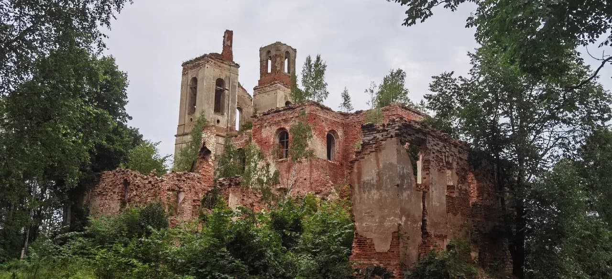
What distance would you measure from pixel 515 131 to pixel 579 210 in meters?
2.94

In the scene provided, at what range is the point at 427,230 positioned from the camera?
12.8 m

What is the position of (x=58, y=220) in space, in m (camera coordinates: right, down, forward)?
(-10.61, 3.48, 22.56)

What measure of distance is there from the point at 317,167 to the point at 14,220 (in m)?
12.3

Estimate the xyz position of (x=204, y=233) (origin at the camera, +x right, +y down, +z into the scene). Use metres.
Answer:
(-2.27, 2.10, 11.74)

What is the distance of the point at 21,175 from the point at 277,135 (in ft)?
49.2

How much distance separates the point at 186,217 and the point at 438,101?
32.0 ft

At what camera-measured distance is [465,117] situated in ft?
53.1

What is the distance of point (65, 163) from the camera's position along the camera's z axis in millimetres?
11492

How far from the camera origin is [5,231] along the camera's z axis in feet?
63.9

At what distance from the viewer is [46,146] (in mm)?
10625

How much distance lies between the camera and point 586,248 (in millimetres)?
14648

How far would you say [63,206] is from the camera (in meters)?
22.5

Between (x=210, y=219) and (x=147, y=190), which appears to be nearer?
(x=210, y=219)

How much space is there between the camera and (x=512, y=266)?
1631cm

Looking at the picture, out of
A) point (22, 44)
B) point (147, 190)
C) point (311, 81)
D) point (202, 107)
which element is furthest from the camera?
point (202, 107)

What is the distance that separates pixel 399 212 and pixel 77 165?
24.8ft

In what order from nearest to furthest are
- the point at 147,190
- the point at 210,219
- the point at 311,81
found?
the point at 210,219 < the point at 147,190 < the point at 311,81

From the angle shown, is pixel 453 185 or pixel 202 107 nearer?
pixel 453 185

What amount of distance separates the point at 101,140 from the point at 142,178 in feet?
22.8

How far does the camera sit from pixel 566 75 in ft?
38.7

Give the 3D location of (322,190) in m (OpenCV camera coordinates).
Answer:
(0.70, 2.11, 21.72)

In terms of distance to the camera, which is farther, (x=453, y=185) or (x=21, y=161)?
(x=453, y=185)
